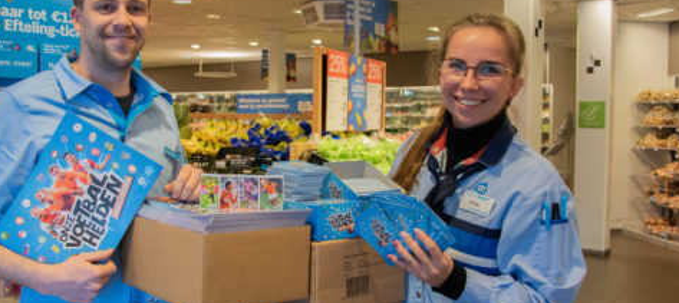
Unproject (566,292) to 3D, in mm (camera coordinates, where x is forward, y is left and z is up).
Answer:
(1422, -498, -310)

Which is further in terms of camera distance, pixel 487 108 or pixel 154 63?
pixel 154 63

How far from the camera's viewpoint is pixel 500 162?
1.52 m

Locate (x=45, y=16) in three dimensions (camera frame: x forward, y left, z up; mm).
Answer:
(3702, 1755, 806)

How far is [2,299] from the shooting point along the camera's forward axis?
189 inches

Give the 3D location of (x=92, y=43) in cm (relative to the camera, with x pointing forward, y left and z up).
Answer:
(154, 61, 27)

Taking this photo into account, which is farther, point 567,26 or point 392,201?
point 567,26

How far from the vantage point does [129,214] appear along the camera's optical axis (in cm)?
135

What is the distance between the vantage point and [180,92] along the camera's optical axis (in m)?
20.9

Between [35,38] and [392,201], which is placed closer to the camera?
[392,201]

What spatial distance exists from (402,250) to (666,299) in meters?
6.13

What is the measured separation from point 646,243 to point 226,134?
7.35 metres

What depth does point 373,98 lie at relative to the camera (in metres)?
6.05

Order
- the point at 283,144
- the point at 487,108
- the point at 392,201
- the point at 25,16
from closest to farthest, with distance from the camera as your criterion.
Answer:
the point at 392,201, the point at 487,108, the point at 25,16, the point at 283,144

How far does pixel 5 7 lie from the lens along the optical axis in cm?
355

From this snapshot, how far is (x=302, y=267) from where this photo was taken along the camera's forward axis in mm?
1290

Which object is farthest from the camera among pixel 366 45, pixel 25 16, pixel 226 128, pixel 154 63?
pixel 154 63

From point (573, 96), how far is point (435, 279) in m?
16.2

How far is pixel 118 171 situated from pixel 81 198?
99 millimetres

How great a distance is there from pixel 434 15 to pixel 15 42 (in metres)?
8.40

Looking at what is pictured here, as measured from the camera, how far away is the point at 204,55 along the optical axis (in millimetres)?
17649

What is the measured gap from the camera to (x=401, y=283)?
1508mm

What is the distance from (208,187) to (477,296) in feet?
2.05
